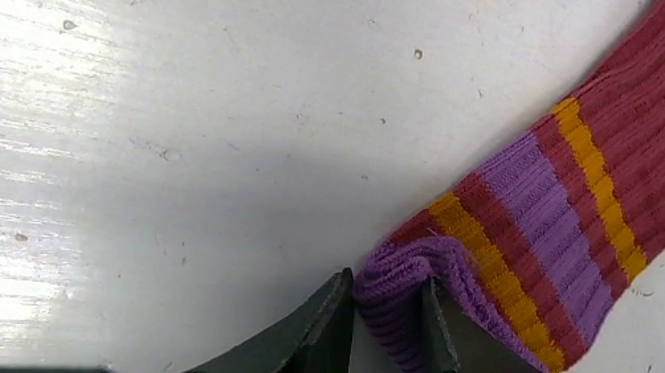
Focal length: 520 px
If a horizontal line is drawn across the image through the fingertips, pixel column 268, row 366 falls below it.
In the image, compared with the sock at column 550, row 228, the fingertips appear lower.
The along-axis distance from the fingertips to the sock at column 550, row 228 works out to 0.028 m.
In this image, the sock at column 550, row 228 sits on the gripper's right.
